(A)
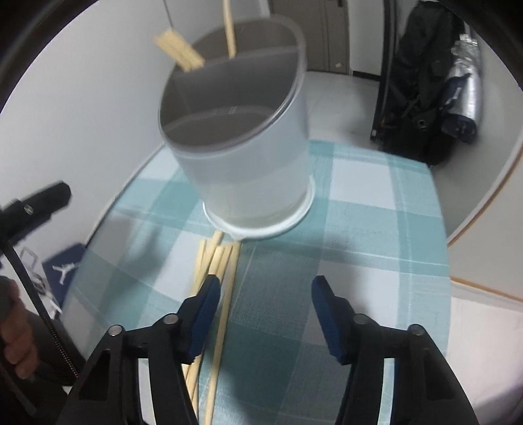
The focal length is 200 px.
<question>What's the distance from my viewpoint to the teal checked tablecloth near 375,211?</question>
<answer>7.4 inches</answer>
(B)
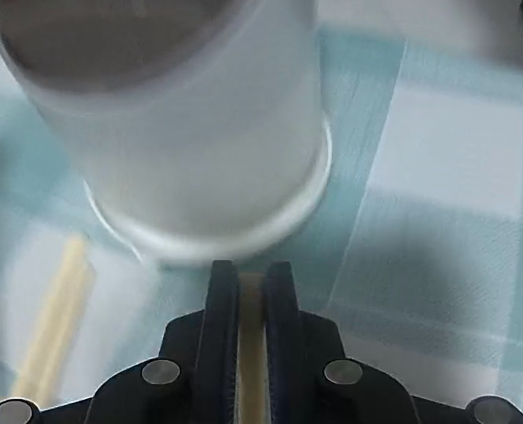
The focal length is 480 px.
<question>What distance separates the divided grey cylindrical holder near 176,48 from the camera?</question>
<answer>4.7 inches</answer>
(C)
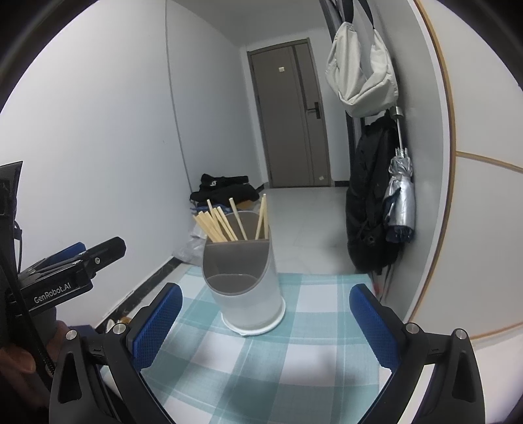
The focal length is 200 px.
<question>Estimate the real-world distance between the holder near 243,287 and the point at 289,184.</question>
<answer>100.9 inches</answer>
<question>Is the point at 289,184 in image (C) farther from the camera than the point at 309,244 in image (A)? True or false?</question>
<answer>True</answer>
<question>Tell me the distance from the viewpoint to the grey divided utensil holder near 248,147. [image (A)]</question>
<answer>4.1 inches</answer>
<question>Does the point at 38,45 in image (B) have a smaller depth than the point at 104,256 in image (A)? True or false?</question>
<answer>True</answer>
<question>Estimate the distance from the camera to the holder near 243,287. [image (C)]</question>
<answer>10.8 inches</answer>
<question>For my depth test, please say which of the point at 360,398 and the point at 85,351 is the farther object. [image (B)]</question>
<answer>The point at 85,351</answer>
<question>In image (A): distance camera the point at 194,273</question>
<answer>6.9 inches</answer>
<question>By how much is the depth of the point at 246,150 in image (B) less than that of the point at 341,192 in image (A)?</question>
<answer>2.0 inches</answer>
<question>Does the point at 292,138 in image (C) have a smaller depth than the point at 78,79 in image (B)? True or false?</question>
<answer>False</answer>
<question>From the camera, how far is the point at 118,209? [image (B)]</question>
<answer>7.6 inches</answer>
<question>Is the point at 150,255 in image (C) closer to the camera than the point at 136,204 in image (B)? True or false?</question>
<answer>False</answer>
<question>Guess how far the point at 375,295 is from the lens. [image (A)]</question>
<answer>5.7 inches</answer>
